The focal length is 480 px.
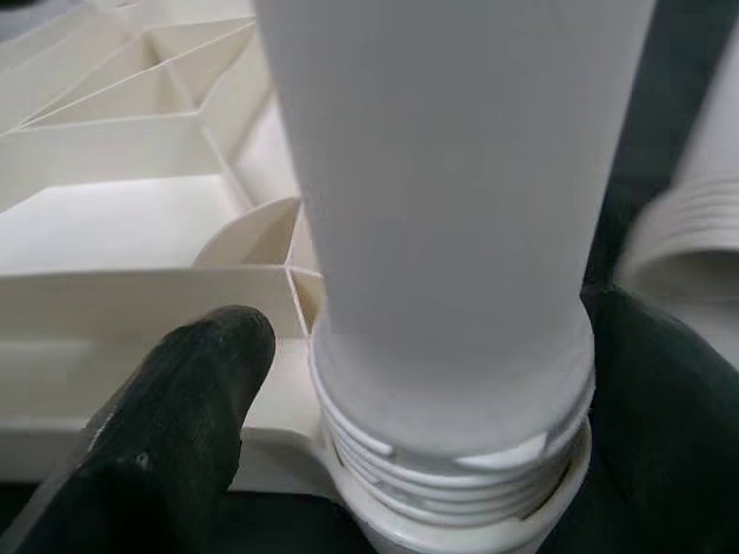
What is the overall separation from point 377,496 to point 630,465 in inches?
1.52

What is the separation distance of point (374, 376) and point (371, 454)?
12mm

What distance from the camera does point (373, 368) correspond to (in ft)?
0.210

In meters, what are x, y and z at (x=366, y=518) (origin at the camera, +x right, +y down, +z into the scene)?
(0.000, 0.038, 0.075)

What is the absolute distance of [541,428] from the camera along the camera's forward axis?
6.3 centimetres

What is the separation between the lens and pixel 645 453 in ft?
0.227

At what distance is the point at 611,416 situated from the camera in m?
0.075

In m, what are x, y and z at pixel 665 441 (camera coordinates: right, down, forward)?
(0.041, 0.023, 0.066)

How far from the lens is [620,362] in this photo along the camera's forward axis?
0.238 ft

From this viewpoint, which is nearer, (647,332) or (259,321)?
(647,332)

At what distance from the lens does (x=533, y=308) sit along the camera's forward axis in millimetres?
56

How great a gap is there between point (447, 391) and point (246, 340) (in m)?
0.040

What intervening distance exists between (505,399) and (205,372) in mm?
41

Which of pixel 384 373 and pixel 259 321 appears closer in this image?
pixel 384 373

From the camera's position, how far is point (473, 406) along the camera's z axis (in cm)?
6.2

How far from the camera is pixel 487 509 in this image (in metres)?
0.068

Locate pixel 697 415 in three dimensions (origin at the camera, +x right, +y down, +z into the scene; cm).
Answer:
(4.2, 1.8, 6.1)

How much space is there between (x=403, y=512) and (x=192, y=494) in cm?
3.1

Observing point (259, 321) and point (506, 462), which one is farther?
point (259, 321)

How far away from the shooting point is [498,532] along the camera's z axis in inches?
2.84

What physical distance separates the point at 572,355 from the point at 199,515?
0.056 m
